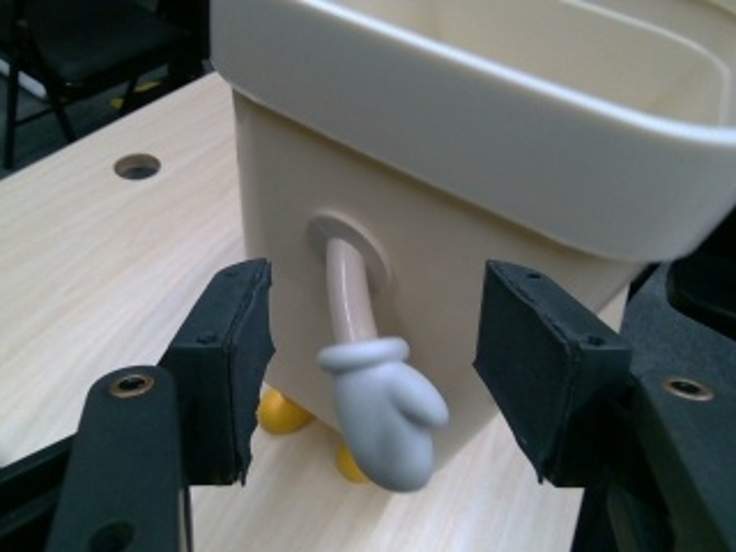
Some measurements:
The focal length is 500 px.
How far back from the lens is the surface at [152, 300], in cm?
41.9 centimetres

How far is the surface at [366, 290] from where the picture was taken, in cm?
17.4 centimetres

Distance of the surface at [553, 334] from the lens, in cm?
7.9 centimetres

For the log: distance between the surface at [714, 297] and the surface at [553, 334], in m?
0.456 metres

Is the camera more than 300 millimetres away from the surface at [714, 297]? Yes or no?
Yes

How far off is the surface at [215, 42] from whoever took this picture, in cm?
15.2 centimetres

